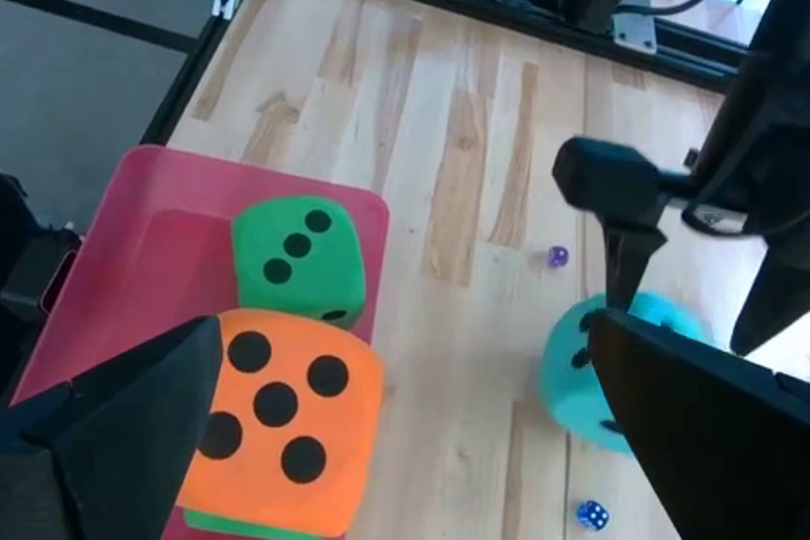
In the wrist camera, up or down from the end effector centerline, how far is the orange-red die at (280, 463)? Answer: Down: 8.3 centimetres.
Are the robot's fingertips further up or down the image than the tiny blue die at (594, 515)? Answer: Up.
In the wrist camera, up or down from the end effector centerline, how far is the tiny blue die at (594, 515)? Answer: Down: 23.3 centimetres.
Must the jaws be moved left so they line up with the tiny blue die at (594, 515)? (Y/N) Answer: N.
